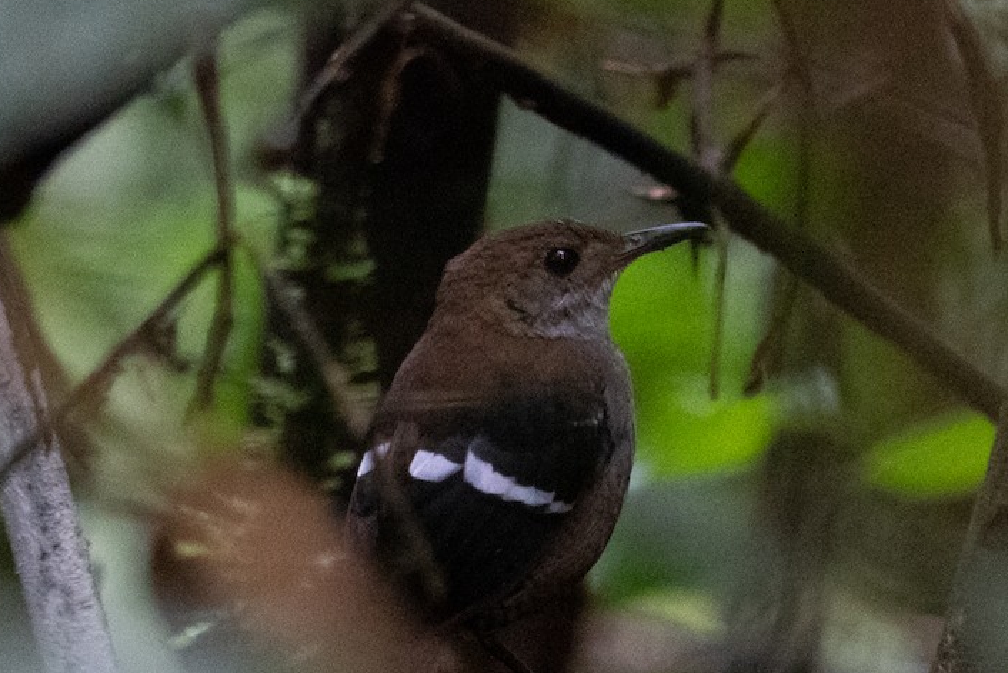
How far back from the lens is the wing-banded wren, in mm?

542 millimetres.

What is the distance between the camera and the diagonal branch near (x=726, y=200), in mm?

538 millimetres.

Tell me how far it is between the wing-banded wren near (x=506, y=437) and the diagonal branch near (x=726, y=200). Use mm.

71 millimetres.

